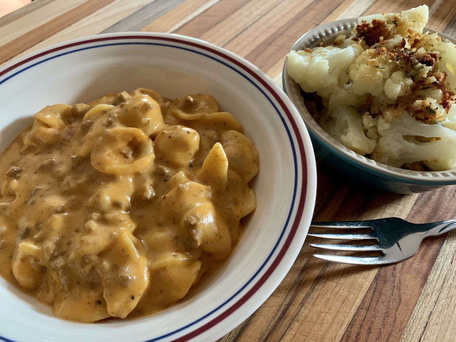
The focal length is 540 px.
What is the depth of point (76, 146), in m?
0.323
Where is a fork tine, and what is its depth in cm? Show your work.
Location: (356, 259)
Edges: (313, 255), (397, 261)
Span in the image = √((397 - 313)² + (261 - 255)²) = 84 px
Actual span ≈ 4.8 cm
Depth = focal length · actual span / span in the image = 540 · 4.8 / 84 = 30.9 cm
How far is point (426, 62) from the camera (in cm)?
32.0
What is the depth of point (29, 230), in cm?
29.2
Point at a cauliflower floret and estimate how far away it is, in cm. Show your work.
Location: (320, 67)
Edges: (289, 74), (359, 52)
Span in the image = √((359 - 289)² + (74 - 52)²) = 73 px
Actual span ≈ 4.7 cm
Depth = focal length · actual span / span in the image = 540 · 4.7 / 73 = 34.8 cm
